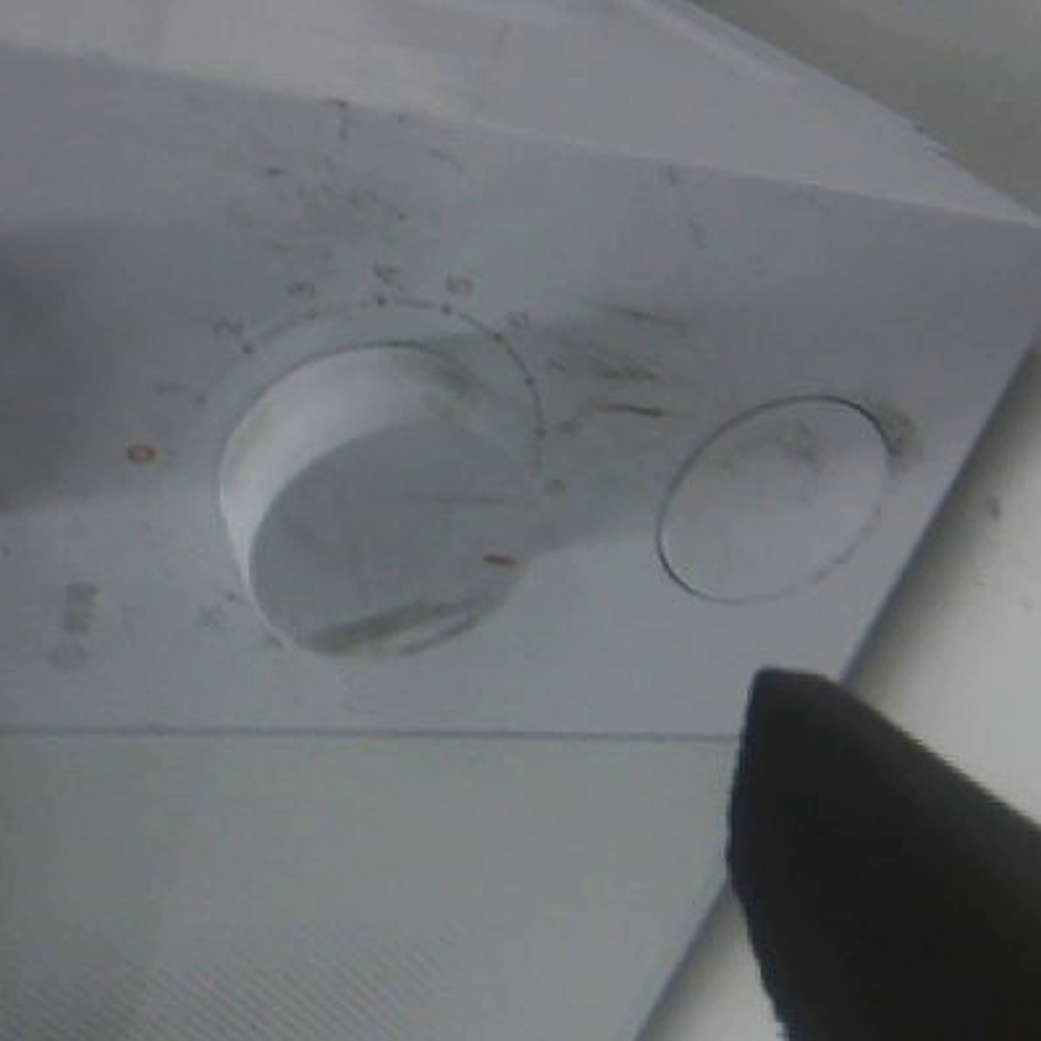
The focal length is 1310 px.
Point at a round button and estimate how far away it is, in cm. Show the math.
Location: (782, 499)
Edge pixels: (661, 556), (884, 444)
Span in the image = sqrt((884 - 661)^2 + (556 - 444)^2) = 250 px
Physical span ≈ 3.5 cm
Distance = focal length * physical span / span in the image = 1310 * 3.5 / 250 = 18.3 cm
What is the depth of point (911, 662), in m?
0.22
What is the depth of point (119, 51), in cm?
13.7
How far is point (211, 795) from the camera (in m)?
0.19
